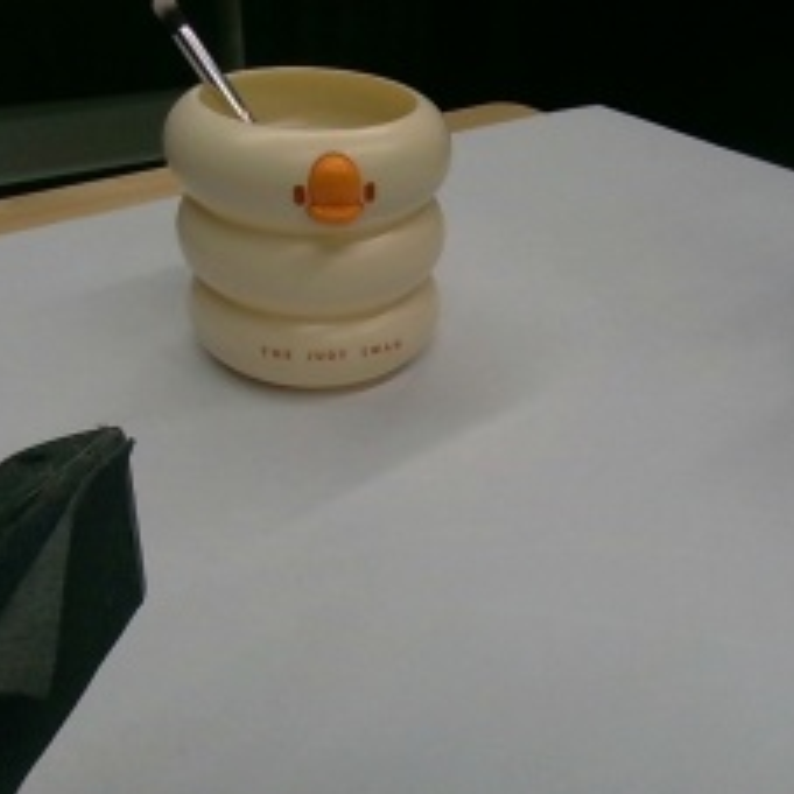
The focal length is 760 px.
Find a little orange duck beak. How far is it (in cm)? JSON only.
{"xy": [334, 187], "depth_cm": 24.0}
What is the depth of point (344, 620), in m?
0.212
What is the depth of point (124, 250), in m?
0.385
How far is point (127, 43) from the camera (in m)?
1.580
